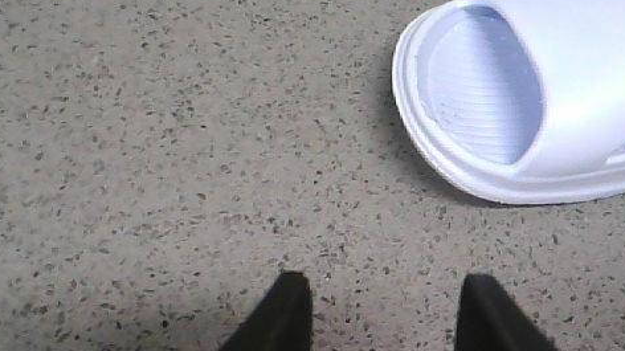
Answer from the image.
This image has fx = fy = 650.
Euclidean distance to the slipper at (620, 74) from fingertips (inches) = 6.3
